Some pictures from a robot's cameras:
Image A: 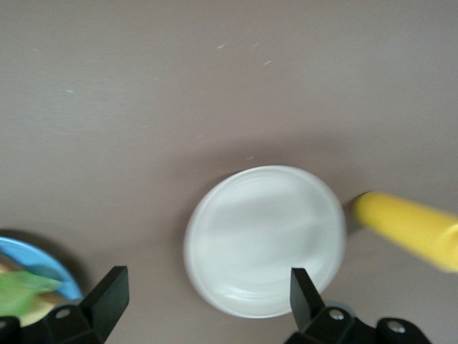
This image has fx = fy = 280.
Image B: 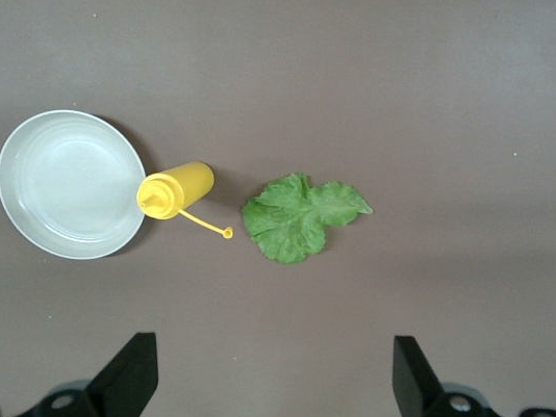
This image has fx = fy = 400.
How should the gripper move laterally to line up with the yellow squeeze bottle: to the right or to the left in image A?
Right.
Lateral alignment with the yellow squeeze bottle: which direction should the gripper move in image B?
Left.
